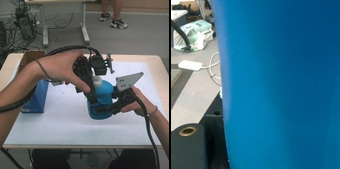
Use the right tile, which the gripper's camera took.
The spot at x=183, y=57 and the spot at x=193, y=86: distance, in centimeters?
63.9 centimeters.

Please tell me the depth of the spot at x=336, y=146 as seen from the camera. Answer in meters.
0.051 meters.

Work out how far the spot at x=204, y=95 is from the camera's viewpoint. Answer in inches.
63.5 inches.

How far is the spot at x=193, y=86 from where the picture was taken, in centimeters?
172.2 centimeters.

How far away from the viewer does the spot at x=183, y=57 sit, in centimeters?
220.6 centimeters.

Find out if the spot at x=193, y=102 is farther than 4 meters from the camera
No.

